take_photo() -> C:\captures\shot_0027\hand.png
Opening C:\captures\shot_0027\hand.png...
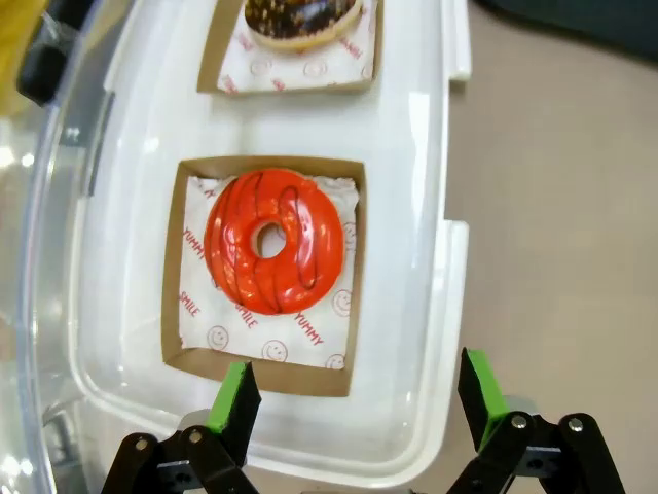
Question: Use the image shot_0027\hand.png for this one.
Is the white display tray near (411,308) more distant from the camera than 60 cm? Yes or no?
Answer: no

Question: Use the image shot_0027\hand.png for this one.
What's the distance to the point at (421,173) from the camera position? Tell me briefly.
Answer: It's about 24.1 cm away.

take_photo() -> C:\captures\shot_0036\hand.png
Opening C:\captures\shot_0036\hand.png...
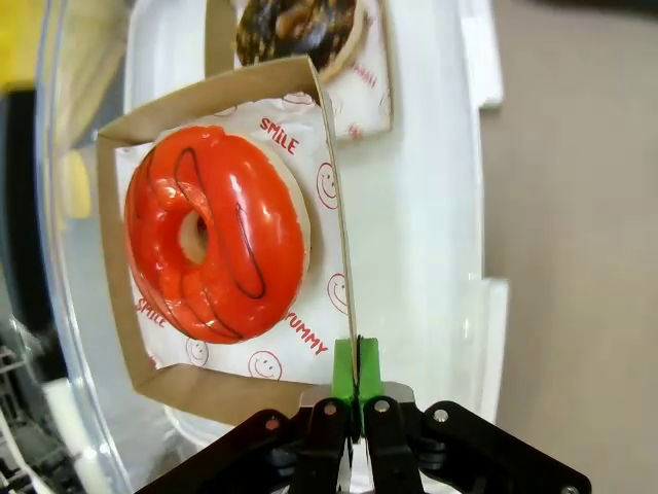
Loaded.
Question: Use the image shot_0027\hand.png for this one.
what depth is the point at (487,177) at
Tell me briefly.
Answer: Depth: 24.0 cm.

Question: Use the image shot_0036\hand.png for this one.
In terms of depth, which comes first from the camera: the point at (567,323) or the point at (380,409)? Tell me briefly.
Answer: Looks like the point at (380,409).

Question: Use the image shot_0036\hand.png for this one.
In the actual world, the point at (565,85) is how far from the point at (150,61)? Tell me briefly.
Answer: It's about 34.6 cm.

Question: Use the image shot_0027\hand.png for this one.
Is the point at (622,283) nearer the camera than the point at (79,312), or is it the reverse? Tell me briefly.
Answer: The point at (622,283) sits closer.

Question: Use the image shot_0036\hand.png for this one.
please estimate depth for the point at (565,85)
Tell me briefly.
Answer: Estimated at 18.4 cm.

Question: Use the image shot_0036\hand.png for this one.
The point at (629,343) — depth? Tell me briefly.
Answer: 19.8 cm, roughly.

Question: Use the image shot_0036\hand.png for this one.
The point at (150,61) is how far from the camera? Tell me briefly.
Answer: Close to 28.4 cm.

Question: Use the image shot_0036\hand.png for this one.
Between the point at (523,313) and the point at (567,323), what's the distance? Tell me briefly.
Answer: About 3.2 cm, straight-line.

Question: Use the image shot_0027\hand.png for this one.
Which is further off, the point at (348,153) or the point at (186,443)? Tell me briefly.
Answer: It would be the point at (348,153).

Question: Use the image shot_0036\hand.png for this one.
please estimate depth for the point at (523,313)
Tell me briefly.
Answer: Its depth is about 22.4 cm.

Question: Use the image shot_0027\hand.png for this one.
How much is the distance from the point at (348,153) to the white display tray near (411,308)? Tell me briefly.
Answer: My estimate is 11.4 cm.

